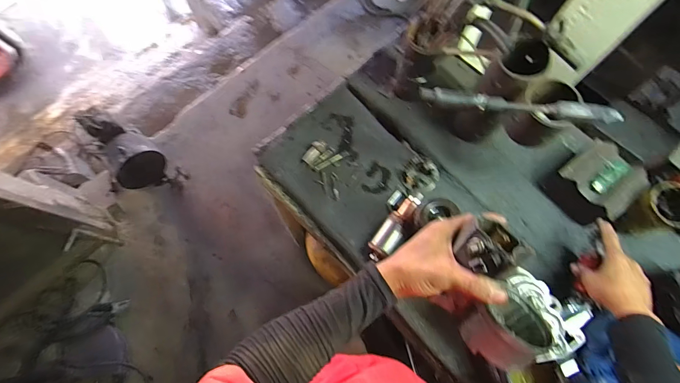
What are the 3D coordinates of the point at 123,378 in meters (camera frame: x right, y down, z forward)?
(-0.884, 0.762, 1.381)

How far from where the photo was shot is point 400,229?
0.661 m

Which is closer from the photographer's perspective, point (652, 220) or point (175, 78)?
point (652, 220)

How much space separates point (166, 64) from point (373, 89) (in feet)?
7.546

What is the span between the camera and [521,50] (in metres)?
0.578

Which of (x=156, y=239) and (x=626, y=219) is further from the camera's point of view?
(x=156, y=239)

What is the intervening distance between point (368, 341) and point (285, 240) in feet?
1.855

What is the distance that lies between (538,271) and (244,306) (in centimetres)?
119.5

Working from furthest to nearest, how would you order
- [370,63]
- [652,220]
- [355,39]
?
[355,39] → [370,63] → [652,220]

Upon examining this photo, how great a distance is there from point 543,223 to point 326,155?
1.575 feet

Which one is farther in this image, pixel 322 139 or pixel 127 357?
pixel 127 357

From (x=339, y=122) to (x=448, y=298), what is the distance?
51.3 cm

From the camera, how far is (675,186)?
0.603 metres

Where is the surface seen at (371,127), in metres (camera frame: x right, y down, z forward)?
(0.074, -0.152, 0.799)

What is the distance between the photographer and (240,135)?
5.915ft

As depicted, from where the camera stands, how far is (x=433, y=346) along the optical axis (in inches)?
25.00

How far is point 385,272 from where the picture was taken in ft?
1.287

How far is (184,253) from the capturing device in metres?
1.580

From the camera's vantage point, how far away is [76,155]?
1947 mm

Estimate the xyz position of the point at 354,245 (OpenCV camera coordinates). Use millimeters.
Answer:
(31, 113, 707)

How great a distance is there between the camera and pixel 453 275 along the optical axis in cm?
35.5

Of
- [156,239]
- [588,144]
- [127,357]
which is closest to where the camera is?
[588,144]

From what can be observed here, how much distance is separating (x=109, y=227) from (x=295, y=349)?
150.8 cm
